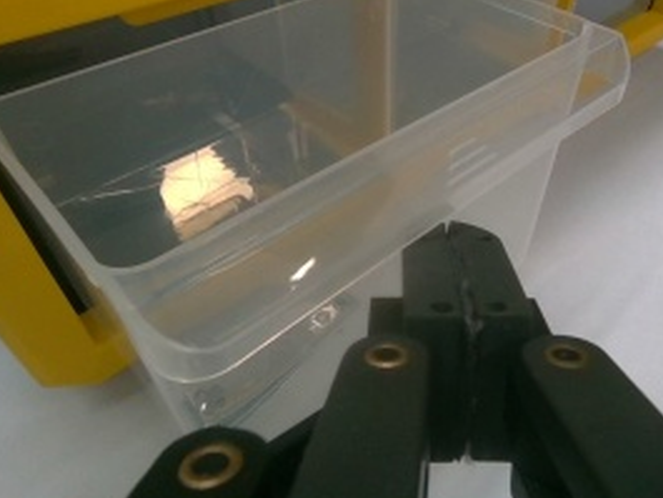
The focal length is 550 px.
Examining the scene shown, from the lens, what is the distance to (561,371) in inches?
2.61

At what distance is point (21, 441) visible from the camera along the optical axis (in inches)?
6.73

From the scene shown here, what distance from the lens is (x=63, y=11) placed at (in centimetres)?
11.5

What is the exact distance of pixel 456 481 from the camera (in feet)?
0.504

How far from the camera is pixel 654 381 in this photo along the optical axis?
0.563 ft

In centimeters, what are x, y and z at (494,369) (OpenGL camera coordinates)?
(2.3, -1.7, -7.6)

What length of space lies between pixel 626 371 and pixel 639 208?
8.9cm

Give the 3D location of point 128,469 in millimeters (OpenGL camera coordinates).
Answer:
(-57, -63, -163)

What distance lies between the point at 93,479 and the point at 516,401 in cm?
13.5

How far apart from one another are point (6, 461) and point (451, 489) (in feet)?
0.418

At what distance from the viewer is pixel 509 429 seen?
76 mm

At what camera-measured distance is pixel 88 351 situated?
0.163 meters

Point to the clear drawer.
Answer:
[288,148]

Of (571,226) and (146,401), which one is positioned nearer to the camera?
(146,401)

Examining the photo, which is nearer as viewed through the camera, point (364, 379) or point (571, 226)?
point (364, 379)

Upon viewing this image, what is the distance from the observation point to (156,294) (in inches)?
2.59

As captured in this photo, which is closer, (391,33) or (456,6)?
(456,6)

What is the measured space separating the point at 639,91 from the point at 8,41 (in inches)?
12.14
